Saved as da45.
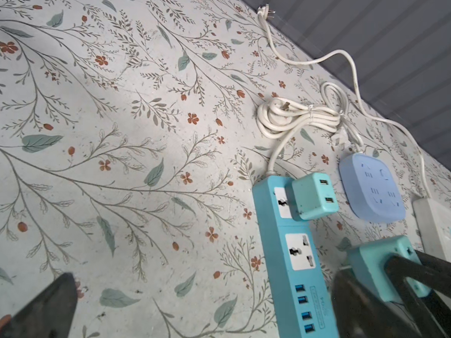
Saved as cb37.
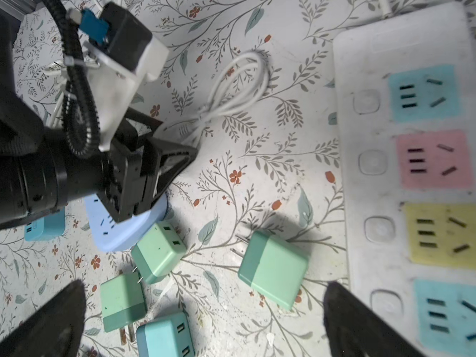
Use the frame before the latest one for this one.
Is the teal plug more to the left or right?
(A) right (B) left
(A) right
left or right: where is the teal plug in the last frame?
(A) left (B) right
(A) left
